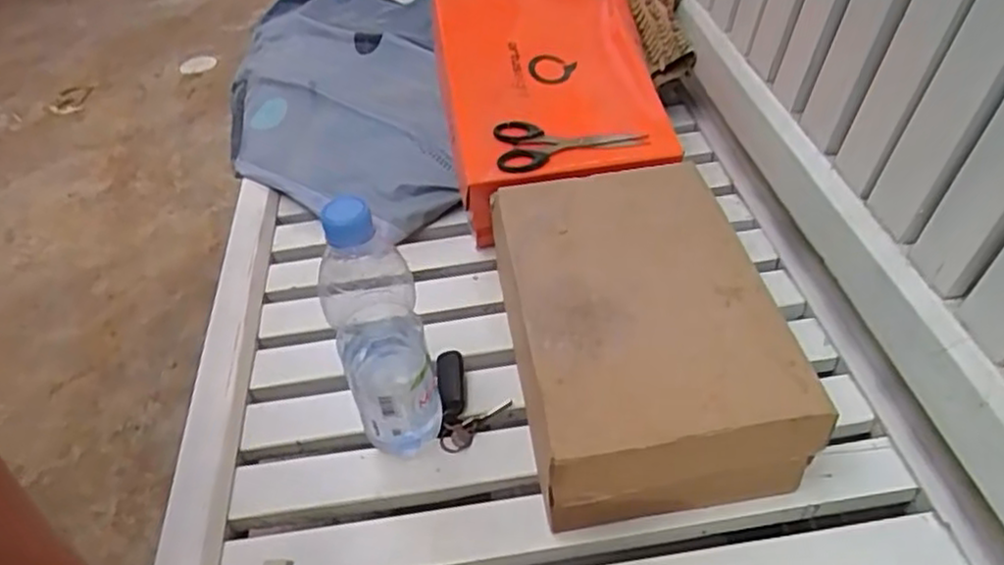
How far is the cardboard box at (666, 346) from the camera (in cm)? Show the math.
Opposite edges: (636, 170), (698, 509)
Real size ≈ 29.1 cm
Size in the image = √((698 - 636)² + (509 - 170)²) = 345 px
Focal length ≈ 730 px
Distance from the camera = focal length × real size / size in the image = 730 × 29.1 / 345 = 61.6 cm
